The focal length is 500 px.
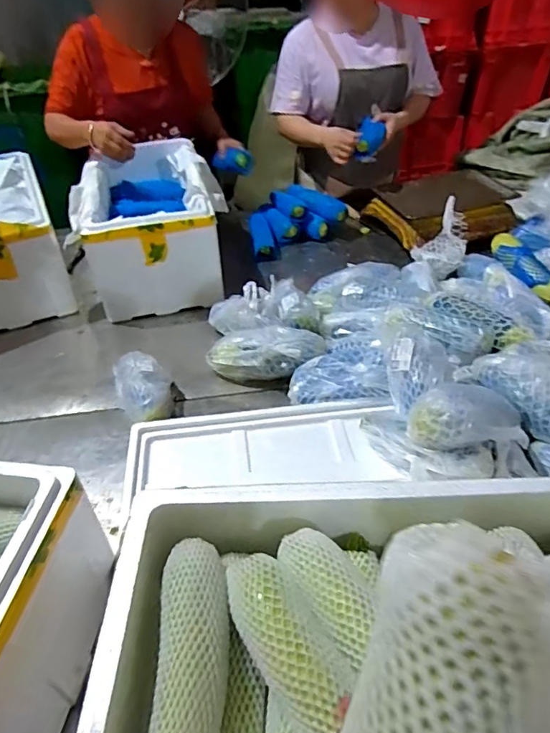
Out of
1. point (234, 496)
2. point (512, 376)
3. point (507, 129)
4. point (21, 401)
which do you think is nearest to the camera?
point (234, 496)

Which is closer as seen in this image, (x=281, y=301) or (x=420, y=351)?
(x=420, y=351)

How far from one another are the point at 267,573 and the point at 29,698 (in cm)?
26.7

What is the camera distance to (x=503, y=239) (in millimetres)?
1135

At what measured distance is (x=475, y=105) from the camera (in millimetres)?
2506

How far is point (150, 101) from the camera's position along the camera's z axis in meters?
1.400

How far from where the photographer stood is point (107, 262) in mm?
1112

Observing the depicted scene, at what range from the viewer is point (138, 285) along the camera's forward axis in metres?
1.157

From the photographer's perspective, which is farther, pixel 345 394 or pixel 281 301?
pixel 281 301

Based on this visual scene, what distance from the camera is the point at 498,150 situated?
1573 mm

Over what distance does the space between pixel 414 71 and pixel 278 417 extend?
118.1 centimetres

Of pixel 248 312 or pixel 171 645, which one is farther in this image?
pixel 248 312

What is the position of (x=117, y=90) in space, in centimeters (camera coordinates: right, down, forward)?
(-42.9, -75.2, 138.4)

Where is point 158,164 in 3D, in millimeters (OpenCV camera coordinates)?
(-335, -579, 1454)

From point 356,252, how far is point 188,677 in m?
1.176

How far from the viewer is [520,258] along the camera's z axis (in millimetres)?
1083

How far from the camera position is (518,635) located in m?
0.167

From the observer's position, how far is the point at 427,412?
71.5 centimetres

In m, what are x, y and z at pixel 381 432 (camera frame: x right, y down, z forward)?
(0.167, 0.104, 0.790)

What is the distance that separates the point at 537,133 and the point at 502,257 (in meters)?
0.833

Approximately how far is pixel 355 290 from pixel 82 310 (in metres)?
0.691

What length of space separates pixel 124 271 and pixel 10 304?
0.950ft

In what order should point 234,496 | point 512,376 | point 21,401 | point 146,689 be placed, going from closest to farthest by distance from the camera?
point 146,689
point 234,496
point 512,376
point 21,401
